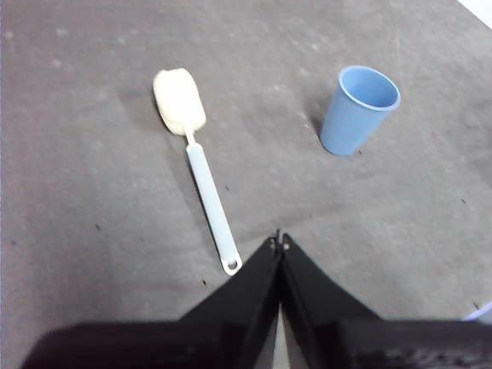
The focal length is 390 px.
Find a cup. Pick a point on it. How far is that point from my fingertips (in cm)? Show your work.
Where the fingertips would meet: at (282, 261), depth ≈ 12.3 cm
Cup: at (367, 95), depth ≈ 51.3 cm
Ahead = object depth - fingertip depth = 51.3 - 12.3 = 39.0 cm
Right of the fingertips ≈ 11.5 cm
Down from the fingertips ≈ -12.7 cm
Distance = √(ahead² + right² + down²) = √(39.0² + 11.5² + (-12.7)²) = 42.6 cm
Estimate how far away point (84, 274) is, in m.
0.364
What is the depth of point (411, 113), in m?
0.667
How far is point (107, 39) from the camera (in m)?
0.577
